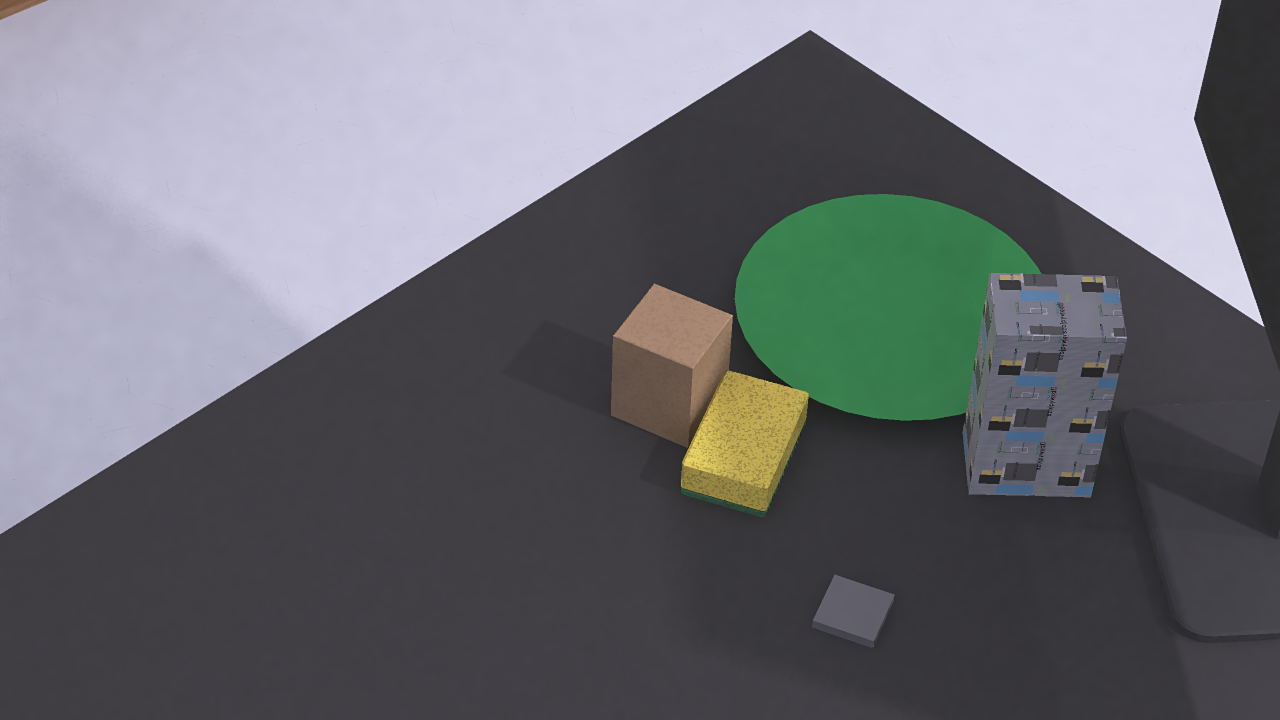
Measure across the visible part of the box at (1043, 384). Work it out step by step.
Physical size ≈ 10.1 cm
Endpoints: (973, 373), (1113, 396)
Apparent size = √((1113 − 973)² + (396 − 373)²) = 142 px
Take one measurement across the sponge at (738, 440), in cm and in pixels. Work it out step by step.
Physical size ≈ 7.1 cm
Endpoints: (700, 424), (788, 462)
Apparent size = √((788 − 700)² + (462 − 424)²) = 96 px
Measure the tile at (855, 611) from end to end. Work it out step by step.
Physical size ≈ 4.6 cm
Endpoints: (822, 600), (884, 621)
Apparent size = √((884 − 822)² + (621 − 600)²) = 65 px
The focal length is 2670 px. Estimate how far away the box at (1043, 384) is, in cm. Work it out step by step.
Distance = focal length × physical size / apparent size = 2670 × 10.1 / 142 = 189.9 cm
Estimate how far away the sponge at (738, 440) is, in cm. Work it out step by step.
Distance = focal length × physical size / apparent size = 2670 × 7.1 / 96 = 197.5 cm
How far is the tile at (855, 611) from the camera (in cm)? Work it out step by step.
Distance = focal length × physical size / apparent size = 2670 × 4.6 / 65 = 189.0 cm
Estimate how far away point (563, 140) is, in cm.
348.7
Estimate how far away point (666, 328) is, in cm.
195.4
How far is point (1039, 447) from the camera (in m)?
1.93
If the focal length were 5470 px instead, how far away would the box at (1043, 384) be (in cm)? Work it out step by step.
Distance = focal length × physical size / apparent size = 5470 × 10.1 / 142 = 389.1 cm
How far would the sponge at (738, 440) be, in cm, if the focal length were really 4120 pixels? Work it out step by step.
Distance = focal length × physical size / apparent size = 4120 × 7.1 / 96 = 304.7 cm
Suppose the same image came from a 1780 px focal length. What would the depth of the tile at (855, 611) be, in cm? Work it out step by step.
Distance = focal length × physical size / apparent size = 1780 × 4.6 / 65 = 126.0 cm
